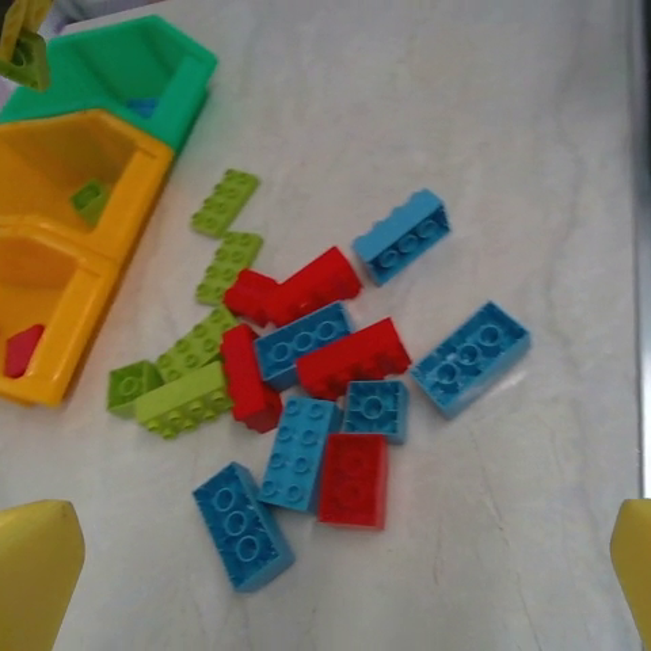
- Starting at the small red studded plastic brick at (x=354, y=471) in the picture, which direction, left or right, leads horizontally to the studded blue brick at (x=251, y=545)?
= left
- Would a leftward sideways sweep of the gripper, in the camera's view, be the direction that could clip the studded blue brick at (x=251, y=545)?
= yes
